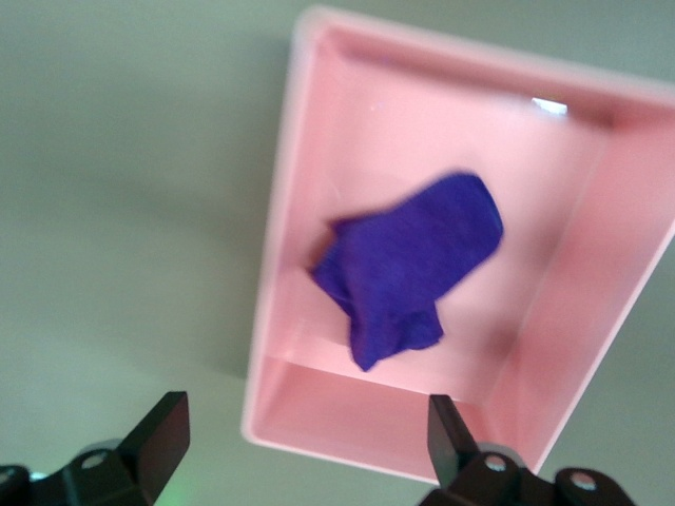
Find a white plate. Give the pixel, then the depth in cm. I can't tell, because I don't see any white plate.
Find the pink bin and give the pixel. <281, 242>
